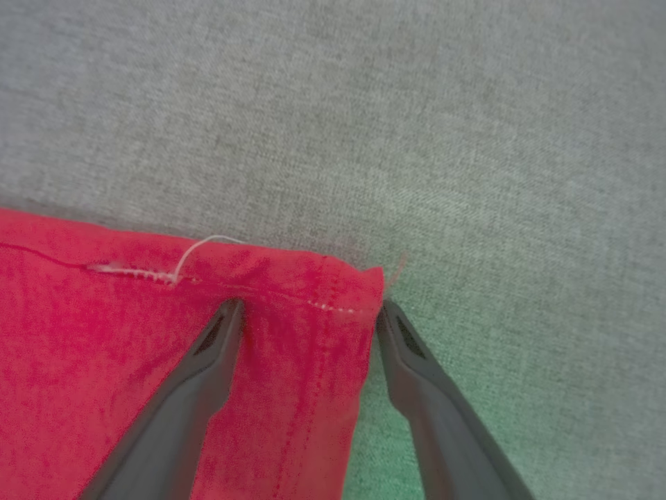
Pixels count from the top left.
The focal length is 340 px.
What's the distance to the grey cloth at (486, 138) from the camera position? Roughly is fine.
119 millimetres
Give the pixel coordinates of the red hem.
(70, 346)
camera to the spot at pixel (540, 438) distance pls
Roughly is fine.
115 millimetres
